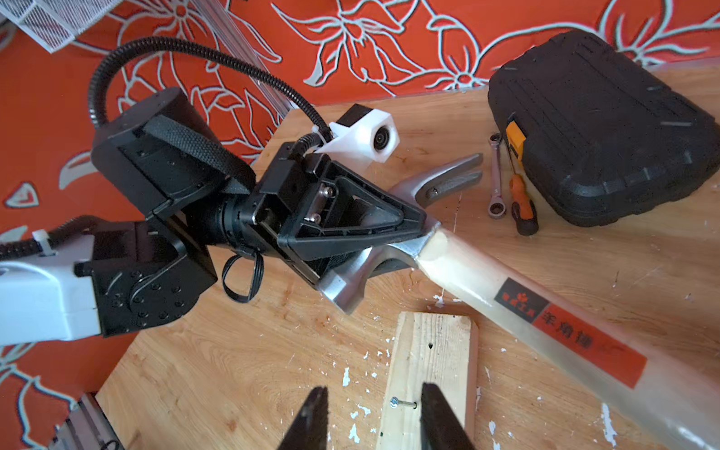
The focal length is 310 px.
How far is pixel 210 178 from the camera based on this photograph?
22.8 centimetres

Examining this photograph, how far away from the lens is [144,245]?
9.74 inches

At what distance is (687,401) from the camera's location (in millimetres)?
108

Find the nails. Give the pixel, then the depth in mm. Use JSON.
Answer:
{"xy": [397, 402], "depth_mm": 286}

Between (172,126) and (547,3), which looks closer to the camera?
(172,126)

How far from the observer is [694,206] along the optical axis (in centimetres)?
28.6

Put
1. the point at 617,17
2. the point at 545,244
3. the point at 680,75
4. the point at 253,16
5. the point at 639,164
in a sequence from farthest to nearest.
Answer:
the point at 253,16 → the point at 617,17 → the point at 680,75 → the point at 545,244 → the point at 639,164

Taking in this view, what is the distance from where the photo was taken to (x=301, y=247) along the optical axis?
19.1cm

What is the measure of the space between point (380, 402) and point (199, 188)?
0.272 meters

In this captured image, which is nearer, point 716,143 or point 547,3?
point 716,143

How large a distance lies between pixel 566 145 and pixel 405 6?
1.132ft

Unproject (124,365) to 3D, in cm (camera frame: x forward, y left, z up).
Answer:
(59.5, 44.1, -24.7)

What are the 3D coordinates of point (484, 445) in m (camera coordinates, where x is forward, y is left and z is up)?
(0.271, -0.114, -0.188)

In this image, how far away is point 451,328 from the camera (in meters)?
0.300

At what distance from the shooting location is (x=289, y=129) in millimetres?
777

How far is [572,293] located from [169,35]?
80.6cm

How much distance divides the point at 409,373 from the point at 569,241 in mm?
221

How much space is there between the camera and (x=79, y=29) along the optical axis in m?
0.442
